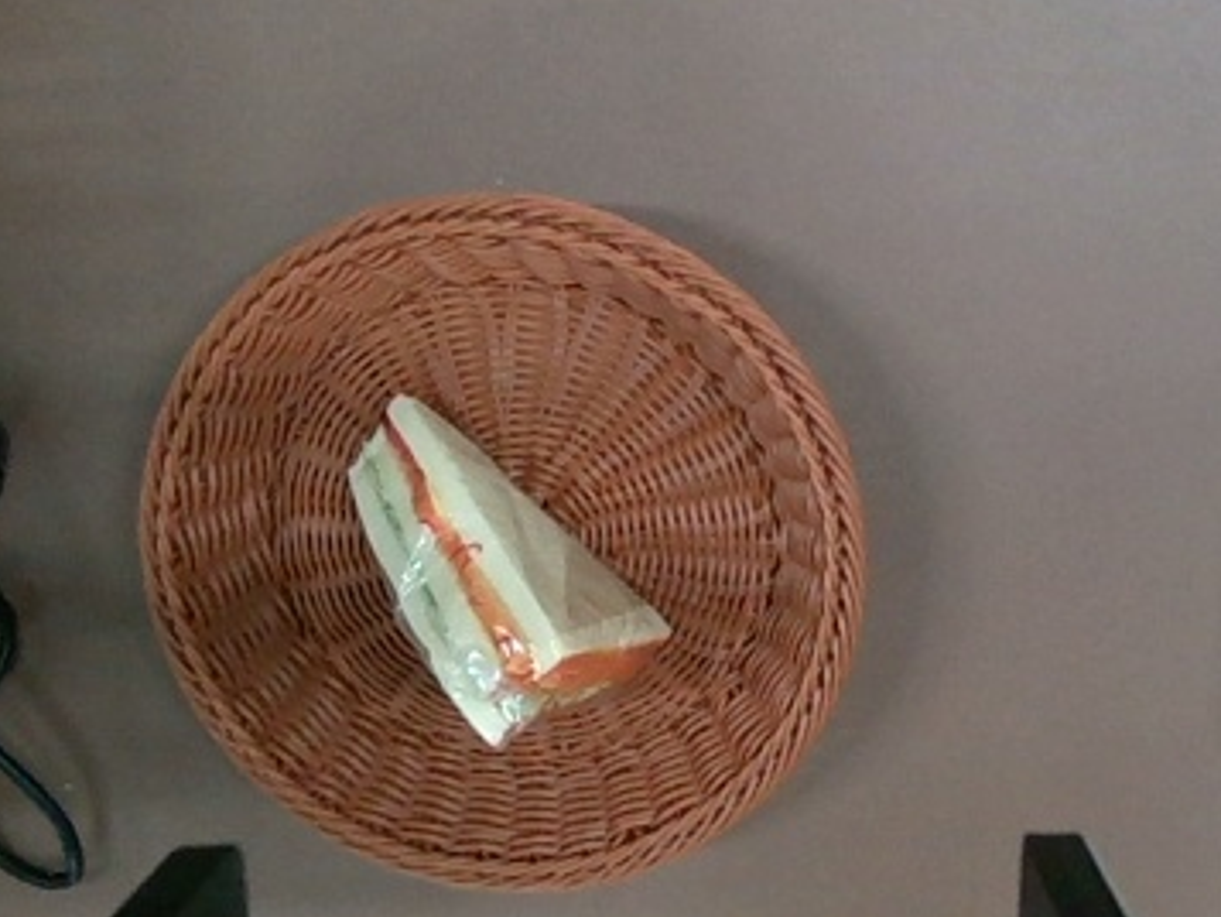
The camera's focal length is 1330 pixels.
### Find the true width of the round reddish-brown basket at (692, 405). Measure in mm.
290 millimetres

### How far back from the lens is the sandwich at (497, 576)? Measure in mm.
486 millimetres

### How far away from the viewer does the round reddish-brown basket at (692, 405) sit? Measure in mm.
561 millimetres

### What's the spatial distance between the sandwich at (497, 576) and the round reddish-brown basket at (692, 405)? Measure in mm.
118 millimetres

